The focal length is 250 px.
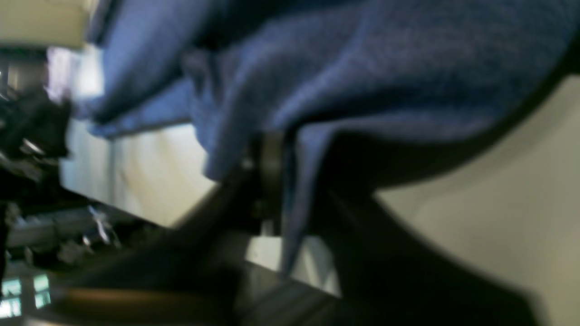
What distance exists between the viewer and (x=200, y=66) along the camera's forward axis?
0.534 ft

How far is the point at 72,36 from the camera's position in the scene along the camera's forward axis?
32.8 centimetres

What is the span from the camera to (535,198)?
0.243 feet

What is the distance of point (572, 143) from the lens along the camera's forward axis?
0.221 ft
